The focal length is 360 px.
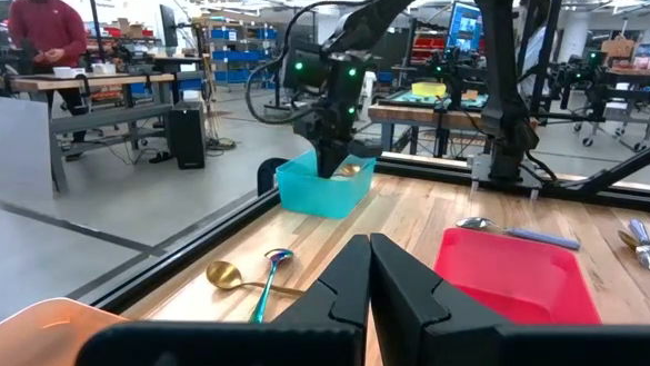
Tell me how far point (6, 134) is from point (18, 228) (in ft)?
3.171

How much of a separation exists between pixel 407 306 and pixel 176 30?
191.23 inches

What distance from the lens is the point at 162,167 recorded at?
3.736m

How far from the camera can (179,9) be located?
4.278 metres

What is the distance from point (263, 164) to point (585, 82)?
8.269ft

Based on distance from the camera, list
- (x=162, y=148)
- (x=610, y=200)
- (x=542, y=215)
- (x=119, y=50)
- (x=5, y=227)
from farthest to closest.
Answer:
1. (x=162, y=148)
2. (x=119, y=50)
3. (x=5, y=227)
4. (x=610, y=200)
5. (x=542, y=215)

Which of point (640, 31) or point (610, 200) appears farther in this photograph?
point (640, 31)

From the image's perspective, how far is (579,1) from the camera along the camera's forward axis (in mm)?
3751

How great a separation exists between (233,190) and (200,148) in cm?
87.3

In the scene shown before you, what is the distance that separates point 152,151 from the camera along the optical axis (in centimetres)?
408.2

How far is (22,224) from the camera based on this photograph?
8.179 feet

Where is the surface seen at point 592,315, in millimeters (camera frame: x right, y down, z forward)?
(207, 102, 265)

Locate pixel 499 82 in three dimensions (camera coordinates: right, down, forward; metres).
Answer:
(0.311, -0.178, 0.629)

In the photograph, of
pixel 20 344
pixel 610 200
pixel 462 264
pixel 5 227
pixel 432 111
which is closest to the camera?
pixel 20 344

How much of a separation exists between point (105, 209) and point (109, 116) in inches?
41.93

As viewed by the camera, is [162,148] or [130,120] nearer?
[130,120]

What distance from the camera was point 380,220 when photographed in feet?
1.851

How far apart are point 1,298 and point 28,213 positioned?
1135mm

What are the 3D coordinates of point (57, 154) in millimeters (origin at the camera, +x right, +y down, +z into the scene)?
(-2160, -232, 2974)

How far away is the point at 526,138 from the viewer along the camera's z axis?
647 mm

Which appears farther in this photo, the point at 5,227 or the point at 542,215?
the point at 5,227

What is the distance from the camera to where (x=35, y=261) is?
2067 millimetres

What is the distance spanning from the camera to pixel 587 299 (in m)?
0.284
